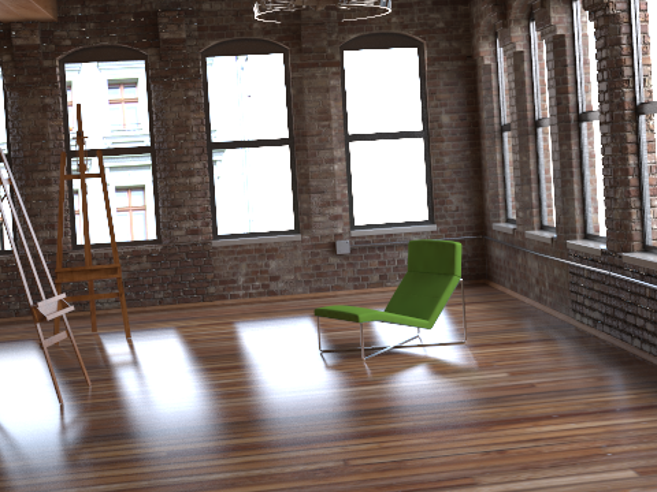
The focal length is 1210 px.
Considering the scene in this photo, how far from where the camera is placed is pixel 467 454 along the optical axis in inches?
234

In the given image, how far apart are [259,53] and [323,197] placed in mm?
1715

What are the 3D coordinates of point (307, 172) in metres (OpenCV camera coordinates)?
(-0.22, -0.80, 13.22)

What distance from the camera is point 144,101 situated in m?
13.2

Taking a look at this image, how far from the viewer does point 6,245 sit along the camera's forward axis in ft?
43.2

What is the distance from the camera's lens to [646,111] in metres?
8.16

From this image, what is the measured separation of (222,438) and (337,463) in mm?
996

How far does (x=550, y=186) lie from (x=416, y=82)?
296cm

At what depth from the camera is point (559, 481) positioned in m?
5.32

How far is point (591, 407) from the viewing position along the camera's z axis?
6726 mm

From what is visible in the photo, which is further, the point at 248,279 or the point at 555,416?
the point at 248,279

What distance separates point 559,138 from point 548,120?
89cm

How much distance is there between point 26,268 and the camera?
13.0 meters

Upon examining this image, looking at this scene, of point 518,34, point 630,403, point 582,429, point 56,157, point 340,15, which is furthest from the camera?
point 56,157

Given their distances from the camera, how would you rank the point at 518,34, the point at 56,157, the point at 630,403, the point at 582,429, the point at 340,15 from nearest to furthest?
the point at 582,429
the point at 630,403
the point at 340,15
the point at 518,34
the point at 56,157

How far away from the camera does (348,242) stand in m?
13.2

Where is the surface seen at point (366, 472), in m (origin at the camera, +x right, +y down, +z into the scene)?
(0.18, 1.06, 5.77)

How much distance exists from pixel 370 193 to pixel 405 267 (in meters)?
0.91

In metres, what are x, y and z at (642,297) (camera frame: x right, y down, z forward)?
(2.13, 0.35, 8.09)

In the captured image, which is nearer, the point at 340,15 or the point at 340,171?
the point at 340,15

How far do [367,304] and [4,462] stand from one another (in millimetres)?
6075

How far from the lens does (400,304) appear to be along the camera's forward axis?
31.4 feet

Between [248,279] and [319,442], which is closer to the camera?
[319,442]
